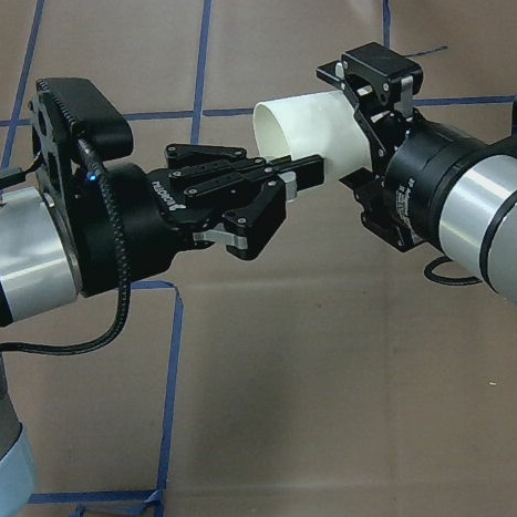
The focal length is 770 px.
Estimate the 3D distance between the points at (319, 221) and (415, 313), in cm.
16.3
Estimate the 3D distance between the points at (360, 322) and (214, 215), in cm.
39.0
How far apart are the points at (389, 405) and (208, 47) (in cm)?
55.2
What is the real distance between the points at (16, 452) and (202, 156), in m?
0.229
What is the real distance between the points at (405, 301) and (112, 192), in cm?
45.4
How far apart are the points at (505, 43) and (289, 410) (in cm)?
55.5
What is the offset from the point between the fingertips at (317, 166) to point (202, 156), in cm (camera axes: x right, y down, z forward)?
-8.0, -0.5, -1.5
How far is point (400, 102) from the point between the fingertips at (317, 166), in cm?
8.2
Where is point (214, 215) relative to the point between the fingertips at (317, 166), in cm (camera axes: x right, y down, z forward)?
-6.0, 4.2, -7.1
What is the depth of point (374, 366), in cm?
84.1
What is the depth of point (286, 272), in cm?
88.9
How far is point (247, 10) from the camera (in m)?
1.062
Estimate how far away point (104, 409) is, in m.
0.839
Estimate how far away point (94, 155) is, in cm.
40.4
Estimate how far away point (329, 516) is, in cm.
77.6
